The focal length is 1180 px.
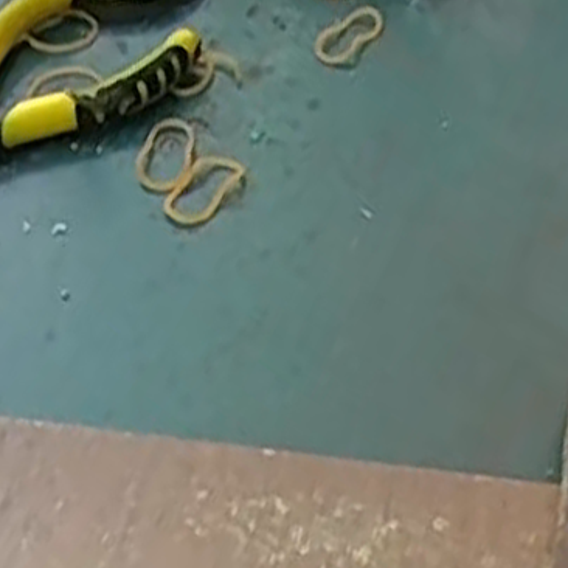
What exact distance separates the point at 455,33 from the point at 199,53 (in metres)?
0.104

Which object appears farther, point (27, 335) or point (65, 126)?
point (65, 126)

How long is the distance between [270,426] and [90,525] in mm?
59

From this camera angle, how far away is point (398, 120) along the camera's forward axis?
44.5cm

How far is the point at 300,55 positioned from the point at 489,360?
16.8 centimetres

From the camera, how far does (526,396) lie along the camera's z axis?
1.157ft

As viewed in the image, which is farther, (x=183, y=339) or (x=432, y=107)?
(x=432, y=107)

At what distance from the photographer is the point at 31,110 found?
43.7 cm

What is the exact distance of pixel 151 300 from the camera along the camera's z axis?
39.0 cm

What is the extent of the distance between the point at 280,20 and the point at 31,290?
16.8cm

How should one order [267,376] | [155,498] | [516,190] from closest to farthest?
[155,498], [267,376], [516,190]

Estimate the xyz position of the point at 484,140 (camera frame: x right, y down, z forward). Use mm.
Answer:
(74, -53, 431)

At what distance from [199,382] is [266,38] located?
177mm

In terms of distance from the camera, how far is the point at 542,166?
0.422 m

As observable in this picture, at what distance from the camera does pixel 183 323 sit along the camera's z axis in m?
0.382

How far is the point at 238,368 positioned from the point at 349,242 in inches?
2.52

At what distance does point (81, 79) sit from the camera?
1.542 ft

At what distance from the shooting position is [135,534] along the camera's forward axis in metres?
0.322

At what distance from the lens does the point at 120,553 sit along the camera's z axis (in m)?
0.318

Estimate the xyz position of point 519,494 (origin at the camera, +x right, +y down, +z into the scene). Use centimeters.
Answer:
(6.4, 5.7, 32.0)

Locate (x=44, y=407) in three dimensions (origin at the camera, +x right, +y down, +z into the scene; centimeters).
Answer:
(-7.2, 3.7, 36.3)

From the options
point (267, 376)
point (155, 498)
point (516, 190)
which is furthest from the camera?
point (516, 190)

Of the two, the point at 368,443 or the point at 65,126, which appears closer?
the point at 368,443
